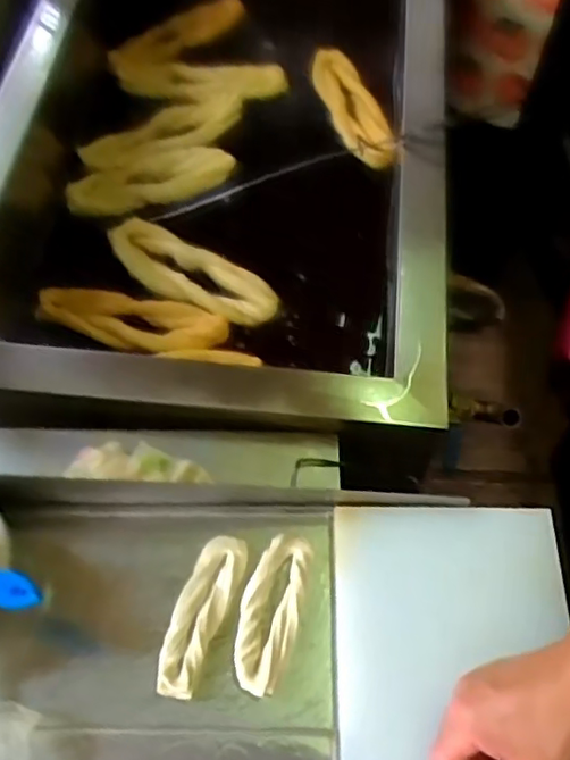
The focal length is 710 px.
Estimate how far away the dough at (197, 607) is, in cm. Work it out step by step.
Edge pixels: (232, 536), (163, 696)
Real size: about 13.9 cm
Size in pixels = sqrt((232 - 163)^2 + (696 - 536)^2) = 174 px
Depth = focal length * real size / size in pixels = 710 * 13.9 / 174 = 56.7 cm
